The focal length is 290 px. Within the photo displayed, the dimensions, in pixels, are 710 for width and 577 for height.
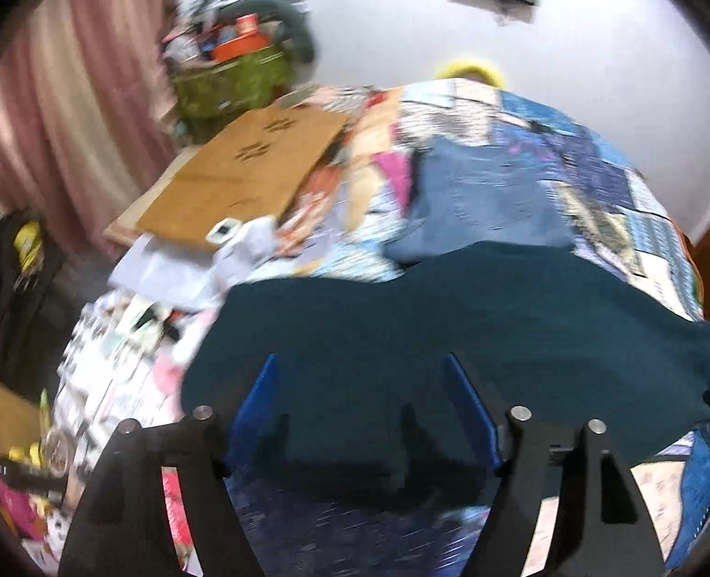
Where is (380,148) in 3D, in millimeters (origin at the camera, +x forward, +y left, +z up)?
(487, -48, 263)

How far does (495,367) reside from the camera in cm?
17.5

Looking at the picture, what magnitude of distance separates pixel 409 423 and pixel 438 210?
0.283 m

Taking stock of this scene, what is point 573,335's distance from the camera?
175 mm

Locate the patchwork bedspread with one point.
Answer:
(615, 202)

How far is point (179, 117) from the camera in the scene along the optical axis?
1.144 metres

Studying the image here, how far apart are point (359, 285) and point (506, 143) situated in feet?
1.773

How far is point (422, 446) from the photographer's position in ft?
0.484

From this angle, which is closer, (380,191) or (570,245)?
(570,245)

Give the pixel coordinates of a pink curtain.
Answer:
(59, 123)

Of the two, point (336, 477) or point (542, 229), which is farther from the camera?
point (542, 229)

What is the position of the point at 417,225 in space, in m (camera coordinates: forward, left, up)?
(0.356, -0.081, 0.081)

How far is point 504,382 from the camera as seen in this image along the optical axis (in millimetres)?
163

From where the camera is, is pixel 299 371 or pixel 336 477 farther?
pixel 299 371

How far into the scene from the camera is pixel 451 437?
14.7 cm

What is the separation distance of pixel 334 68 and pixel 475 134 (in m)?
1.175

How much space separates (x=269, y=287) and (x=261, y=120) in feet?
1.958

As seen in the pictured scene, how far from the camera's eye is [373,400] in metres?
0.181

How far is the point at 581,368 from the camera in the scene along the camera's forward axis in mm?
153
